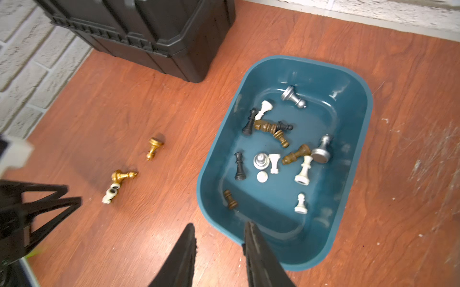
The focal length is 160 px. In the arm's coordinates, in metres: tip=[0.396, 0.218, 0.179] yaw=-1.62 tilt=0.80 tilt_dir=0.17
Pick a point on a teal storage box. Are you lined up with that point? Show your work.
Teal storage box: pixel (299, 236)
Where the gripper would land if lowered vertically: (248, 211)
Offset right in the image: about 0.068 m
Offset up in the image: about -0.028 m
Image right, in the arm's axes = (cos(yaw), sin(yaw)) = (cos(-1.62), sin(-1.62)) = (-0.049, -0.999)
Image up, in the arm's axes = (-sin(yaw), cos(yaw)) = (0.999, -0.049)
Move = offset right * image right + offset up * image up = 0.068 * (-0.049, -0.999) + (-0.028) * (0.999, -0.049) = (-0.031, -0.067) m
New position = tip + move = (0.396, 0.218) + (-0.031, -0.067) = (0.365, 0.151) m
Length of the move = sqrt((-0.031)^2 + (-0.067)^2) = 0.074 m
Lined up (within 0.02 m)? 0.074 >= 0.02, so no
